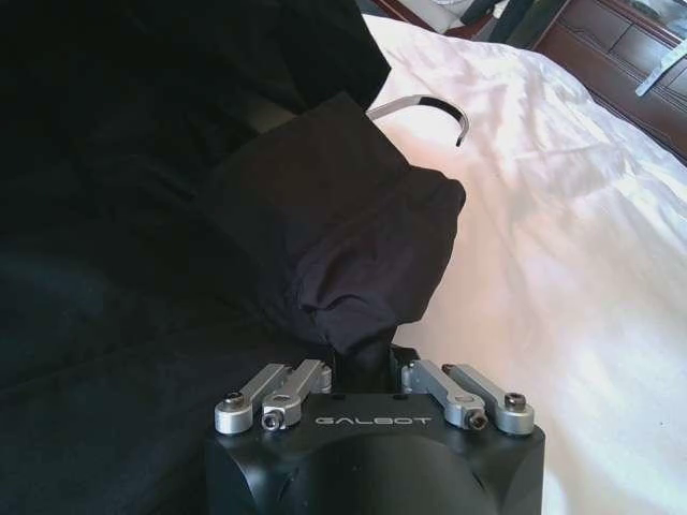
Of the two, the point at (x=582, y=33) and the point at (x=103, y=384), the one nearest the camera is the point at (x=103, y=384).
The point at (x=37, y=461) lies at roughly 15.0 centimetres from the camera.
In the real scene, the point at (x=145, y=377) and the point at (x=37, y=461) are separated by 4.5 centimetres, point to point.
Measured in 3D, the distance from the point at (x=103, y=384) to the point at (x=265, y=203) is 10.6 centimetres.
Depth comparison of the point at (x=265, y=203) and the point at (x=145, y=377): the farther is the point at (x=265, y=203).
The point at (x=452, y=25) is at a depth of 264.0 centimetres.
The point at (x=436, y=317) sits 29.6 centimetres from the camera.
